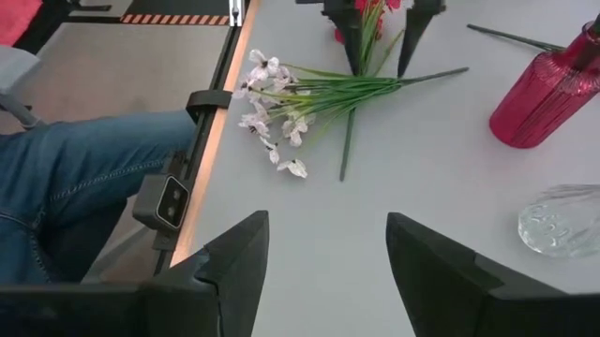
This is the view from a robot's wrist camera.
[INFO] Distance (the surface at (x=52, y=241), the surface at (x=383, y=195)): 66.0cm
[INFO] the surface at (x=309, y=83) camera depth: 34.6cm
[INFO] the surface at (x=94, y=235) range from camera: 63.2cm
